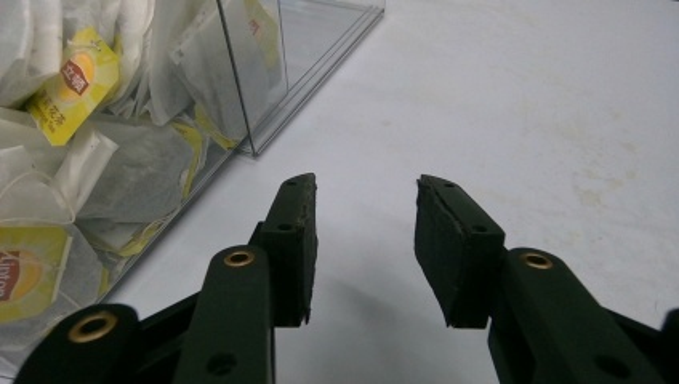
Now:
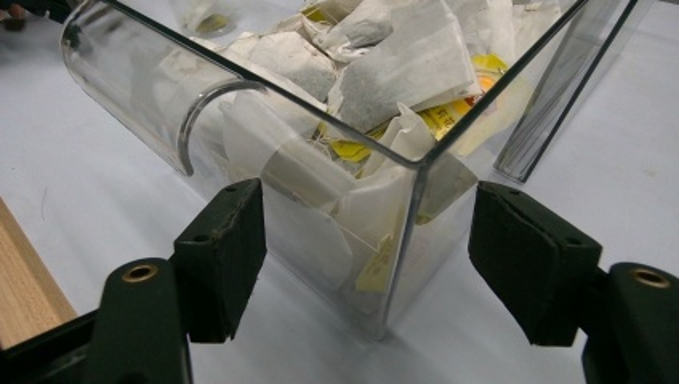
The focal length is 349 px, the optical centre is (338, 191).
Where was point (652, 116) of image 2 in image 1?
[399, 69]
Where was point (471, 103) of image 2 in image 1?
[71, 85]
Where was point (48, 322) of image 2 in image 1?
out of view
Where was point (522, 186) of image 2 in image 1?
[257, 160]
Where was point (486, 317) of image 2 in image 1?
hidden
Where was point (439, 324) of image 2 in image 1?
hidden
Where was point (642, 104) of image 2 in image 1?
[393, 60]
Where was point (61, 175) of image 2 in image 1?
out of view
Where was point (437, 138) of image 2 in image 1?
[48, 130]
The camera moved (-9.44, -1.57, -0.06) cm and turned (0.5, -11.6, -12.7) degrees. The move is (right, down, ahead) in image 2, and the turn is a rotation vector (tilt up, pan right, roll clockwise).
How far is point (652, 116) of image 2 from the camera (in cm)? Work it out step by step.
In image 1: (399, 69)
Lens distortion: small
Corrected for the turn = (399, 69) rotated by (-0.5, 11.6, 12.7) degrees = (502, 90)
Shift in x = 502 − 652 = -150 px
Pixels from centre = 502 − 338 = 164 px
Depth = (focal length × move right − pixels from centre × move ahead) / shift = (349 × (-9.44) − 164 × (-0.06)) / (-150) = (-3294.56 − (-9.84)) / (-150) = -3284.72 / (-150) = 21.9 cm
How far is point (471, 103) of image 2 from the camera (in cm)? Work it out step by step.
In image 1: (71, 85)
Lens distortion: small
Corrected for the turn = (71, 85) rotated by (-0.5, 11.6, 12.7) degrees = (194, 57)
Shift in x = 194 − 471 = -277 px
Pixels from centre = 194 − 338 = -144 px
Depth = (focal length × move right − pixels from centre × move ahead) / shift = (349 × (-9.44) − (-144) × (-0.06)) / (-277) = (-3294.56 − 8.64) / (-277) = -3303.2 / (-277) = 11.9 cm
